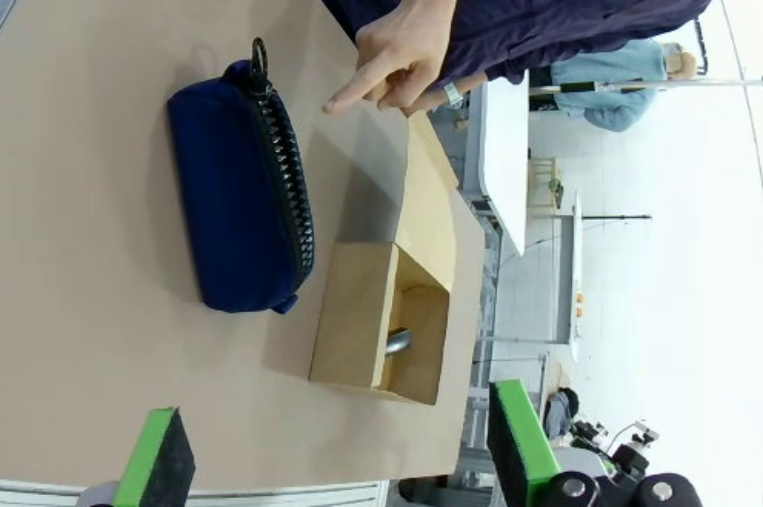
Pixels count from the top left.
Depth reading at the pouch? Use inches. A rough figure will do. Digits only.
18
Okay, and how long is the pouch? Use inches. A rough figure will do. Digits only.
8
